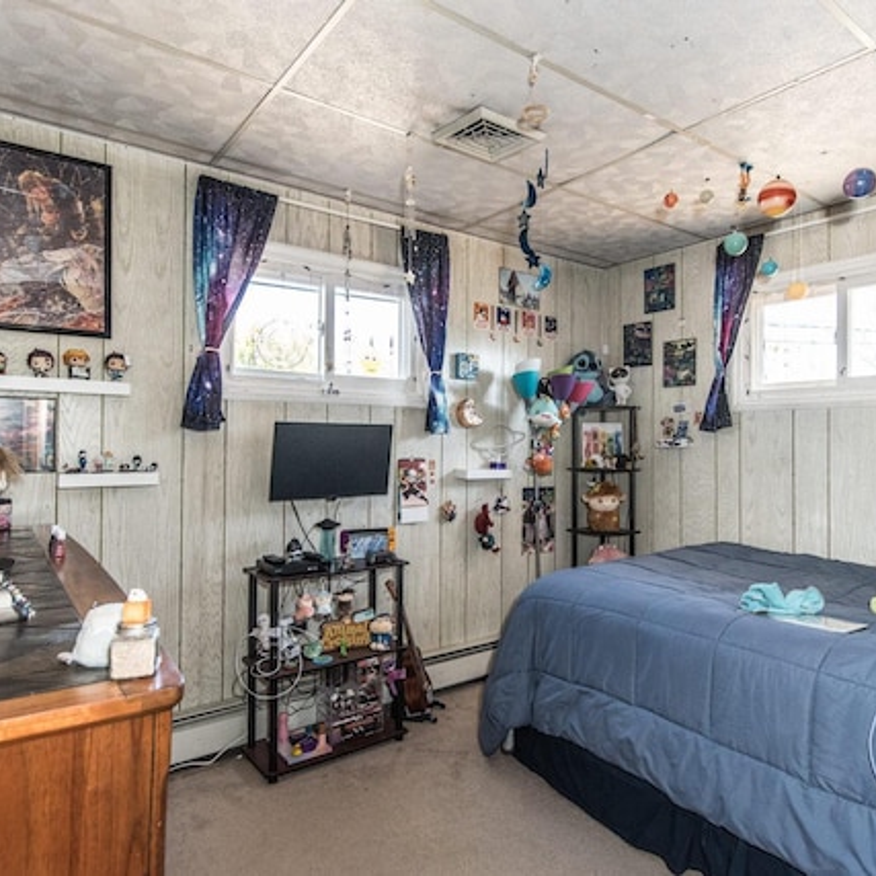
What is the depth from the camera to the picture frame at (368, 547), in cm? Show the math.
Opposite edges: (340, 545), (389, 545)
Actual size across the line of sight: about 23.6 cm
Size in the image = 389 - 340 = 49 px
Focal length: about 660 px
Distance from the camera = focal length * actual size / size in the image = 660 * 23.6 / 49 = 317.9 cm
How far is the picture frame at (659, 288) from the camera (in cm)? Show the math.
Opposite edges: (659, 265), (660, 312)
Actual size across the line of sight: about 29.0 cm
Size in the image = sqrt((660 - 659)^2 + (312 - 265)^2) = 47 px
Distance from the camera = focal length * actual size / size in the image = 660 * 29.0 / 47 = 407.2 cm
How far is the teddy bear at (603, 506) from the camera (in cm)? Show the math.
Opposite edges: (603, 480), (603, 533)
Actual size across the line of sight: about 32.1 cm
Size in the image = 533 - 480 = 53 px
Distance from the camera = focal length * actual size / size in the image = 660 * 32.1 / 53 = 399.7 cm
